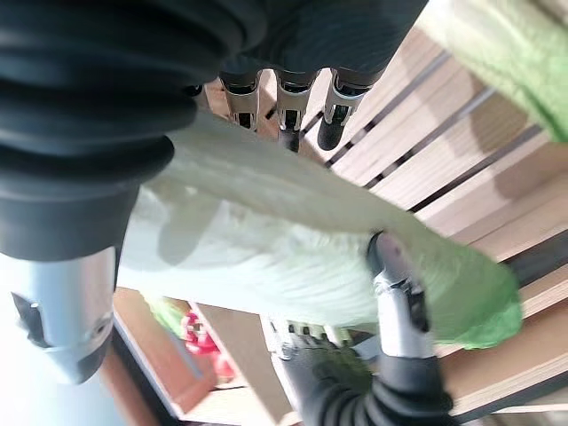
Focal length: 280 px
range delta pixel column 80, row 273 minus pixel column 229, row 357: -29.1cm
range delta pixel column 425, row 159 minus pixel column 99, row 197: 40.7cm
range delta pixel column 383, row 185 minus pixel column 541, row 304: 19.5cm
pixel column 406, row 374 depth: 11.6cm
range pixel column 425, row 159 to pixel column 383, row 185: 7.6cm
